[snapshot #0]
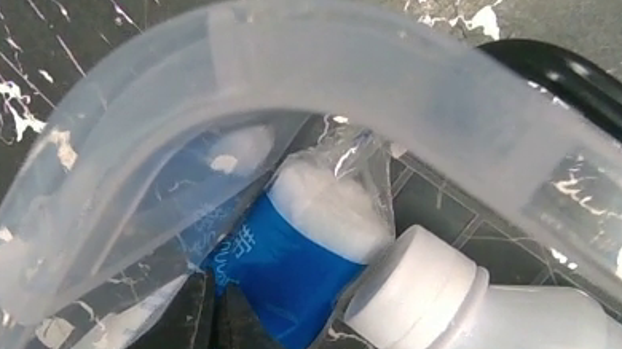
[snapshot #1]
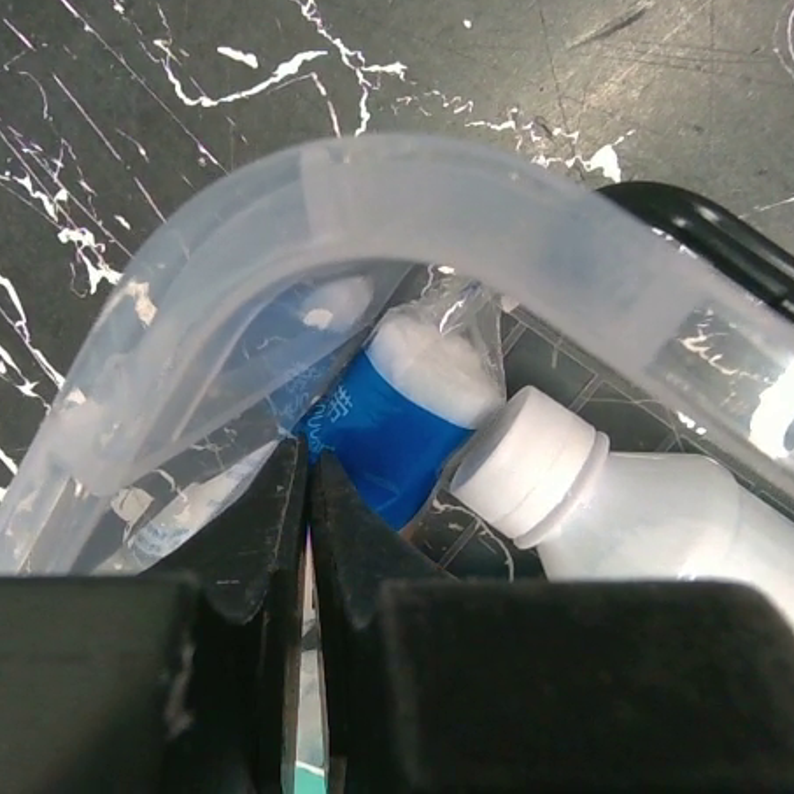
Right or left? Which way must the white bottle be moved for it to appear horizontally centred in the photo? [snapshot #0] Left
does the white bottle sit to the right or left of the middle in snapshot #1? Right
